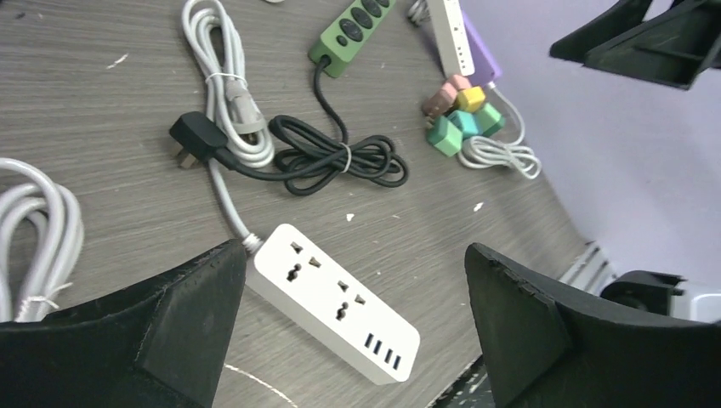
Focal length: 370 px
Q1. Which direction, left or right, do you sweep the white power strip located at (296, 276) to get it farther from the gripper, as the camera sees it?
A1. Left

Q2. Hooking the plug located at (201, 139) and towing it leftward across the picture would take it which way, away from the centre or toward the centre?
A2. Away from the centre

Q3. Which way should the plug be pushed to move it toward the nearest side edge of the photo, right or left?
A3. Left

